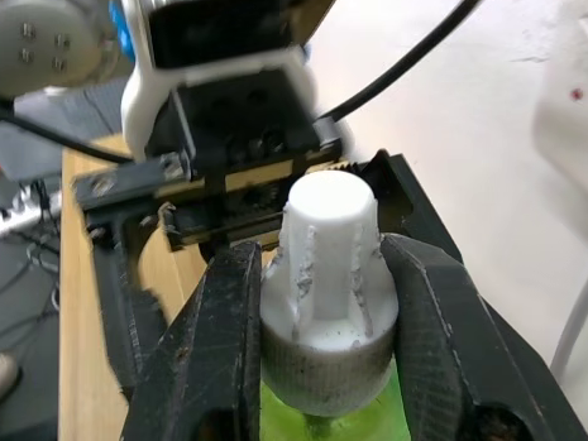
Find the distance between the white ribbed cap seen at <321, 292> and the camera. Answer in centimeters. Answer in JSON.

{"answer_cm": 8.0}

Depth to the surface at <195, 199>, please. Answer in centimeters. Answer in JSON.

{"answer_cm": 14.1}

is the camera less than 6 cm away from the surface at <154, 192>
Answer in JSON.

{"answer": false}

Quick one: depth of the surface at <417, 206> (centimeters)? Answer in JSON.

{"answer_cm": 14.4}

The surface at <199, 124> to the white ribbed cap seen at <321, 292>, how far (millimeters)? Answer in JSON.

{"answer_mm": 72}

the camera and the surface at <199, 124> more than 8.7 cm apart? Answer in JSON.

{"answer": true}

